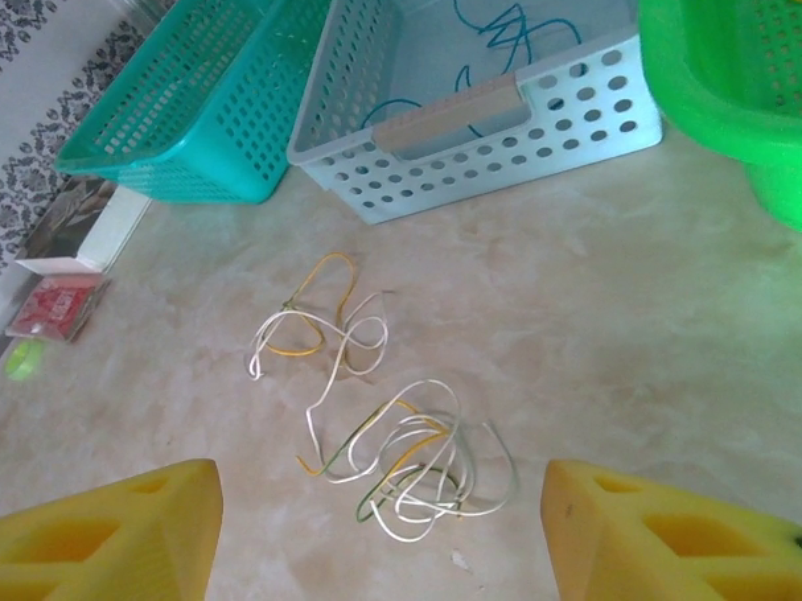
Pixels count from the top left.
Question: Viewed in portrait after an anticlockwise quarter-turn, does the teal basket @ [192, 124] lie toward the top or bottom?
Answer: Bottom.

Question: To set a sponge in the same half of the image as the part of the green basket @ [698, 82], should the robot put it in the left or right half?
Answer: Right.

Question: Moving the teal basket @ [192, 124] the greatest distance sideways to touch a side border, which border, left or right, would it touch?
Answer: Right.

